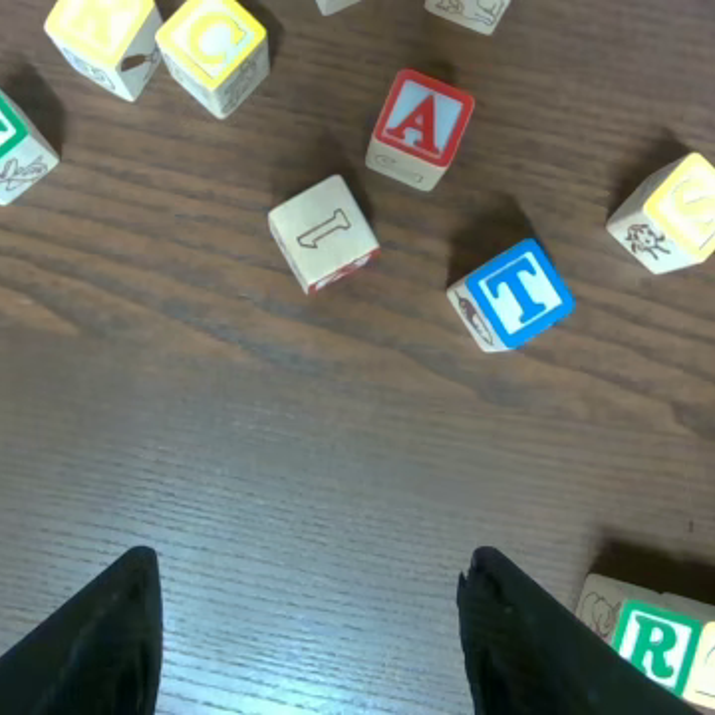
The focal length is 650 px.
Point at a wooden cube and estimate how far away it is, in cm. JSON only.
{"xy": [322, 231], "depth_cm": 22.6}
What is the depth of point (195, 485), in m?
0.255
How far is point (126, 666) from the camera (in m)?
0.079
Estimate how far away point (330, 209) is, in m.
0.227
